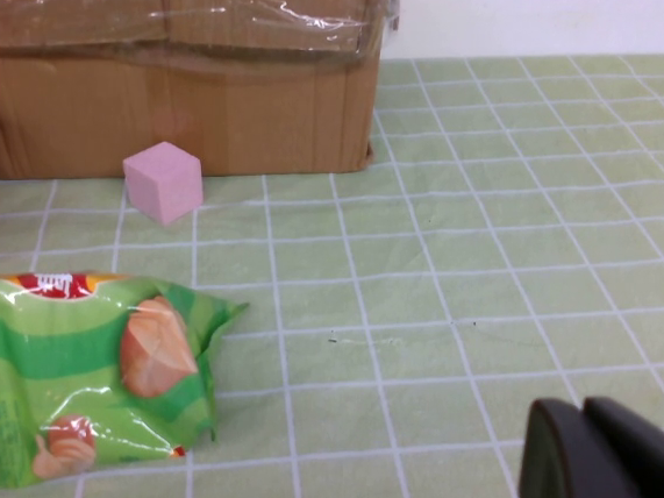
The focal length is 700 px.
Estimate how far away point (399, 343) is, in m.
0.393
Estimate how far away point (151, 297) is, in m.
0.307
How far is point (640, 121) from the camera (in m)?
0.578
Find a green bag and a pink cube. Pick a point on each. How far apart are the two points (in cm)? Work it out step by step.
Green bag: pixel (62, 374), depth: about 30.0 cm
Pink cube: pixel (163, 175), depth: about 45.3 cm
Offset in the image plane: about 10.4 cm
Depth offset = 45.3 - 30.0 = 15.3 cm
Distance = sqrt(offset in the image plane^2 + depth offset^2) = sqrt(10.4^2 + 15.3^2) = 18.5 cm
